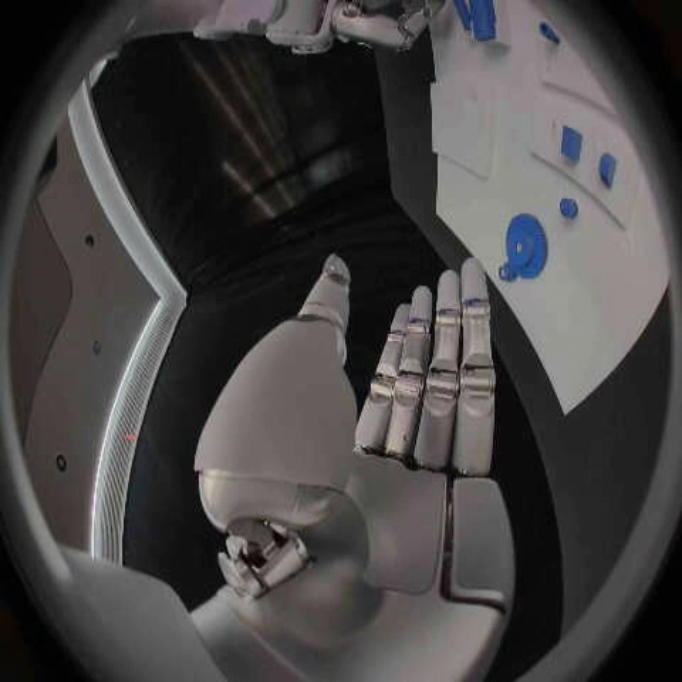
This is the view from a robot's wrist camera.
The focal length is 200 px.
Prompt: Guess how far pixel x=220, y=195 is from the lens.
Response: ~1.10 metres

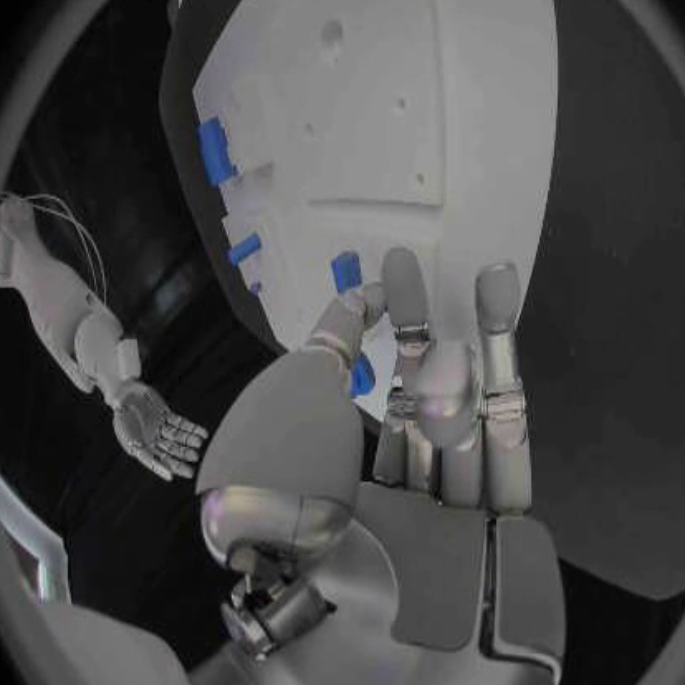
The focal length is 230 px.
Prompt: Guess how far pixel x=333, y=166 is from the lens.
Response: ~0.13 metres

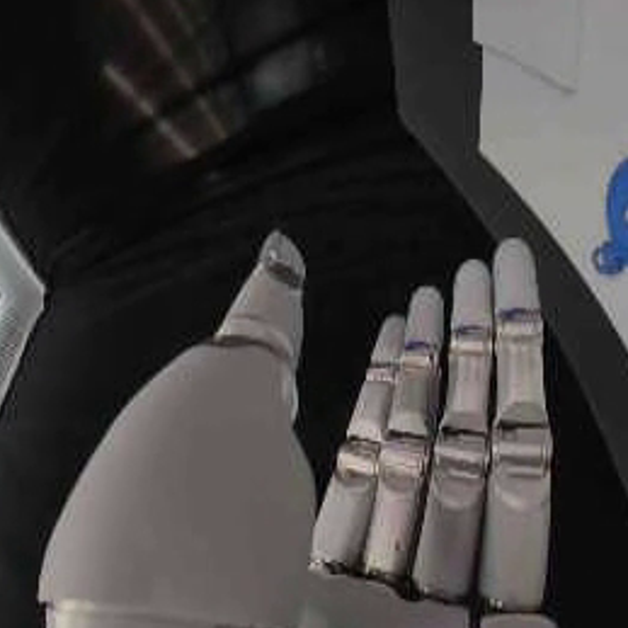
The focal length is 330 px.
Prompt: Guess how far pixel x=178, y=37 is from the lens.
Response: ~1.02 metres

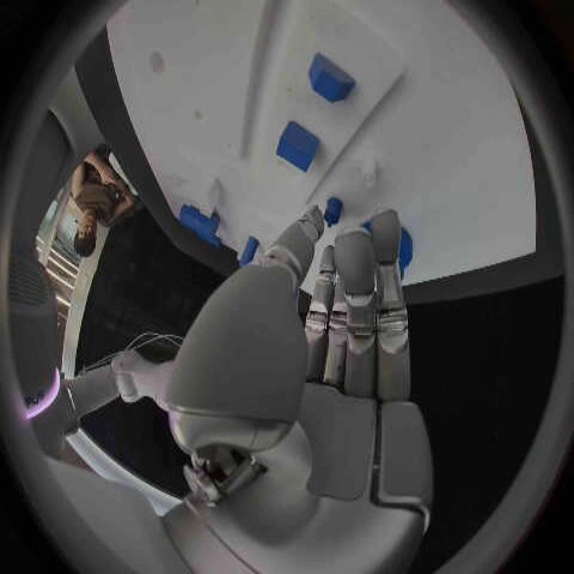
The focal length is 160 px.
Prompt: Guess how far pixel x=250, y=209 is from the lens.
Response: ~0.18 metres

